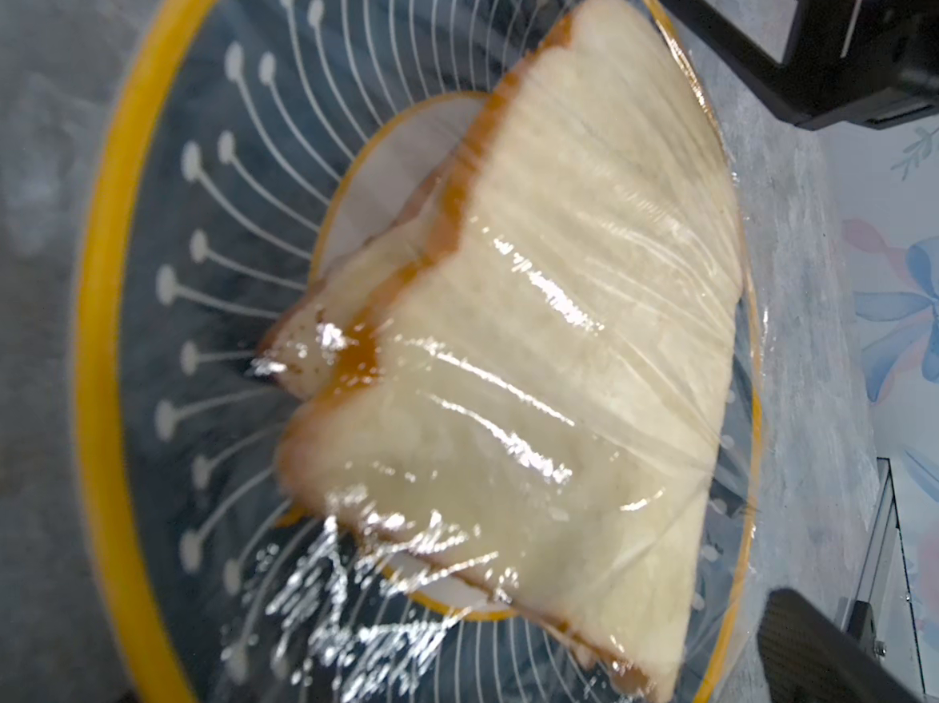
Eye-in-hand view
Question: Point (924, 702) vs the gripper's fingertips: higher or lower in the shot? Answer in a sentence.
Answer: In the shot, point (924, 702) appears lower than the gripper's fingertips.

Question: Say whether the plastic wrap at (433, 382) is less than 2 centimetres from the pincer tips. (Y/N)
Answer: N

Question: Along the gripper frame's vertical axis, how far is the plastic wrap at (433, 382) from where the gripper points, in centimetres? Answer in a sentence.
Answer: It's 3.4 centimetres up.

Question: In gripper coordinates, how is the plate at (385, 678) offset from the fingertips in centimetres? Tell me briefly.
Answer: 2.7 centimetres to the left, 2.1 centimetres down and 0.1 centimetres forward.

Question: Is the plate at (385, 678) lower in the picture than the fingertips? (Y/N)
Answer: Y.

